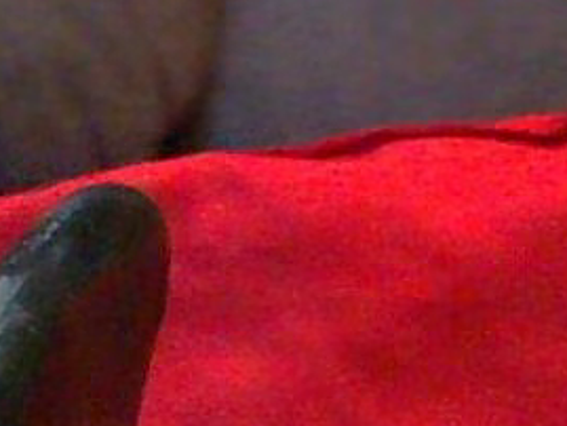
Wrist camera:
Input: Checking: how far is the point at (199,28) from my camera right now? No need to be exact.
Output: 25 cm.
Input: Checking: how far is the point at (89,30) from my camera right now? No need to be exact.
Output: 22 cm.
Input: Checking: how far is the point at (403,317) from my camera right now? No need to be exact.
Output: 17 cm.
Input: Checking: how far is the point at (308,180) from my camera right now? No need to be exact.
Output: 18 cm.
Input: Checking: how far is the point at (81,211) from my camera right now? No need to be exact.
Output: 9 cm.
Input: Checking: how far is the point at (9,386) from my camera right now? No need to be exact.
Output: 6 cm.
